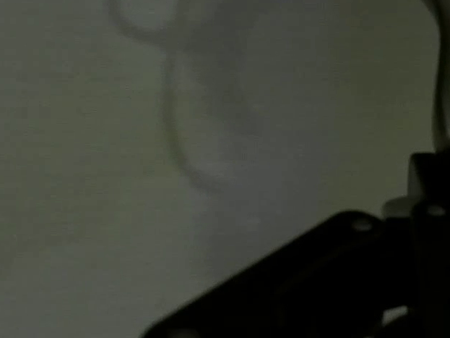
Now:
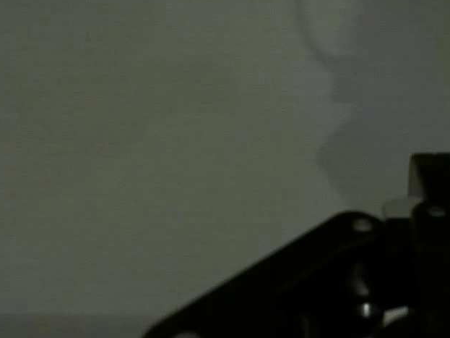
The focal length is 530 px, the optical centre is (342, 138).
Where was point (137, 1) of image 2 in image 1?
out of view
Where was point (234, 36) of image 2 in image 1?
[50, 128]
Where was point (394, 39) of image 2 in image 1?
[276, 166]
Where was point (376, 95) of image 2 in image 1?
[242, 237]
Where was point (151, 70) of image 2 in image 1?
out of view
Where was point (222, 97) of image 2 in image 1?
[12, 212]
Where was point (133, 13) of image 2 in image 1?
out of view
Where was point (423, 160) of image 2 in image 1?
on the gripper
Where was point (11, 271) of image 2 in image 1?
out of view
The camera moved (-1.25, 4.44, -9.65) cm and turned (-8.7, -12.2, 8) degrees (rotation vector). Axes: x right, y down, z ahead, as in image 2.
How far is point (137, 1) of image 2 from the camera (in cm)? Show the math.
Match in image 1: out of view, so can't triangulate
Depth ≈ 39.2 cm
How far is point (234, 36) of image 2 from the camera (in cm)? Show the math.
Match in image 1: (50, 128)
Lens distortion: small
Without the rotation = (50, 128) rotated by (8.7, 12.2, -8) degrees = (177, 81)
Disparity in x = 177 - 234 = -57 px
Pixels from centre = 177 - 342 = -165 px
Depth = (focal length · move right - pixels from centre · move ahead) / disparity = (530 · (-1.25) - (-165) · (-9.65)) / (-57) = (-662.5 - 1592.25) / (-57) = -2254.75 / (-57) = 39.6 cm
